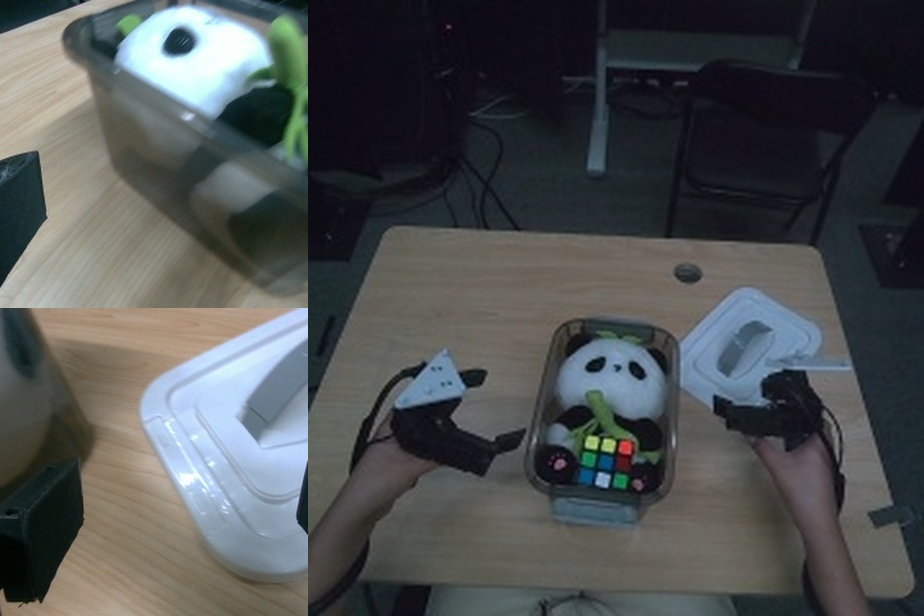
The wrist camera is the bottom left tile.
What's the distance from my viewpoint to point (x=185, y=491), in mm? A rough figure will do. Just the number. 172
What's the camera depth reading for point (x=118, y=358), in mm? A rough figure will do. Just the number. 263
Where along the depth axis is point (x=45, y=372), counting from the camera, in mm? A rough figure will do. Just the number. 162
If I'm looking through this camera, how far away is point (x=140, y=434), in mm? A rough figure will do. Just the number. 212
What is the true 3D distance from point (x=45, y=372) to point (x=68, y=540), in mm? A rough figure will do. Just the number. 111
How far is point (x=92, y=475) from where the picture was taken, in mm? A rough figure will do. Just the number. 204
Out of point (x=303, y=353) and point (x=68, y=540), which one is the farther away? point (x=303, y=353)
